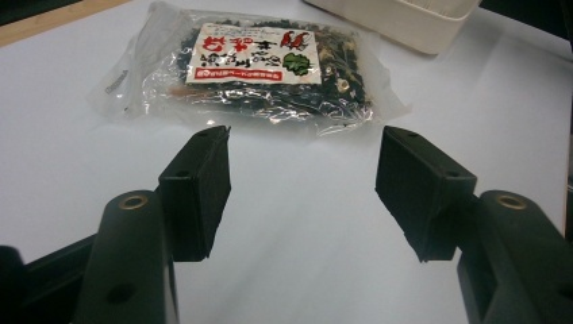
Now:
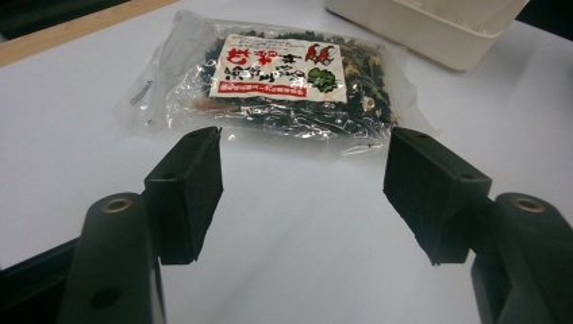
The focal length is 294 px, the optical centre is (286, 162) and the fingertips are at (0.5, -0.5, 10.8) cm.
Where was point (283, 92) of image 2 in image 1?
[259, 76]
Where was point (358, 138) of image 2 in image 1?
[334, 118]
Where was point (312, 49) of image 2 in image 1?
[287, 35]
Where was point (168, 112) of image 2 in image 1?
[144, 99]
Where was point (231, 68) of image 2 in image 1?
[207, 55]
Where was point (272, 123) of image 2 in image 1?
[249, 106]
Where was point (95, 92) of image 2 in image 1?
[68, 82]
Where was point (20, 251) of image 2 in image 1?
out of view
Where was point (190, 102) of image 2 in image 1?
[167, 88]
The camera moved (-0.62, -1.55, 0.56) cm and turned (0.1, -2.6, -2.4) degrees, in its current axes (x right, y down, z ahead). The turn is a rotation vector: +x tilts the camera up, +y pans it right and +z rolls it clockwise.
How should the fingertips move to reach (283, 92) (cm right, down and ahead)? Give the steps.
Match in image 1: (259, 76)
Lens distortion: small
Without the rotation = (259, 76) rotated by (-0.1, 2.6, 2.4) degrees = (276, 76)
Parallax in y = 76 - 92 = -16 px
Pixels from centre = 76 - 162 = -86 px
Depth = (focal length × move down - pixels from centre × move ahead) / parallax = (294 × (-1.55) - (-86) × 0.56) / (-16) = (-455.7 - (-48.16)) / (-16) = -407.54 / (-16) = 25.5 cm
Right of the camera = (x - centre x) × depth / focal length = (283 - 286) × 25.5 / 294 = -0.3 cm
Down from the camera = (y - centre y) × depth / focal length = (92 - 162) × 25.5 / 294 = -6.1 cm
Offset = (right, down, depth) - fingertips = (-0.3, -6.1, 25.5) - (0.5, -0.5, 10.8) = (-0.8, -5.6, 14.7) cm
Between the fingers? no
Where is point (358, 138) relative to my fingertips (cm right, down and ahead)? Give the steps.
Match in image 1: (334, 118)
Lens distortion: small
Without the rotation = (334, 118) rotated by (-0.1, 2.6, 2.4) degrees = (350, 120)
Parallax in y = 120 - 138 = -18 px
Pixels from centre = 120 - 162 = -42 px
Depth = (focal length × move down - pixels from centre × move ahead) / parallax = (294 × (-1.55) - (-42) × 0.56) / (-18) = (-455.7 - (-23.52)) / (-18) = -432.18 / (-18) = 24.0 cm
Right of the camera = (x - centre x) × depth / focal length = (358 - 286) × 24.0 / 294 = 5.9 cm
Down from the camera = (y - centre y) × depth / focal length = (138 - 162) × 24.0 / 294 = -2.0 cm
Offset = (right, down, depth) - fingertips = (5.9, -2.0, 24.0) - (0.5, -0.5, 10.8) = (5.4, -1.5, 13.2) cm
Between the fingers? no
